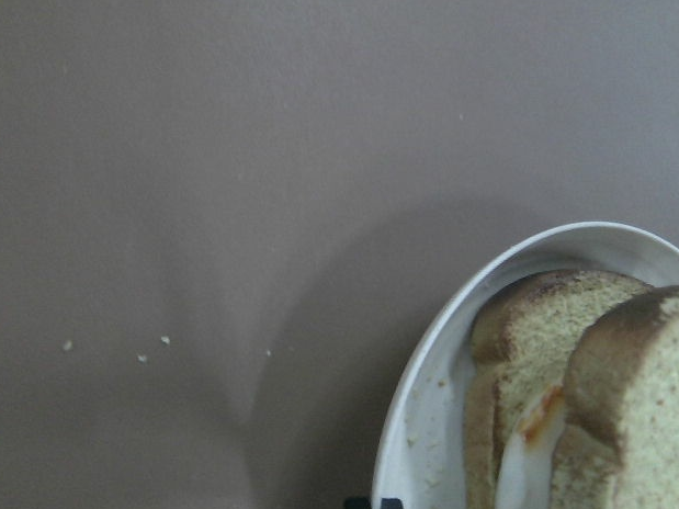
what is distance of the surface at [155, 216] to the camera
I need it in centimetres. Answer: approx. 16.6 centimetres
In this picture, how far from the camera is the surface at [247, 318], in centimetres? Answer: approx. 17.5 centimetres
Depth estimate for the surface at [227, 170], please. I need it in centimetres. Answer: approx. 17.7 centimetres
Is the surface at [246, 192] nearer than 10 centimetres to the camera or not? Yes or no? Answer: no
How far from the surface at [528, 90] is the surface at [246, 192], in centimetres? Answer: approx. 14.6 centimetres
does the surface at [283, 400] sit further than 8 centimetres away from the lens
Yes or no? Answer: yes
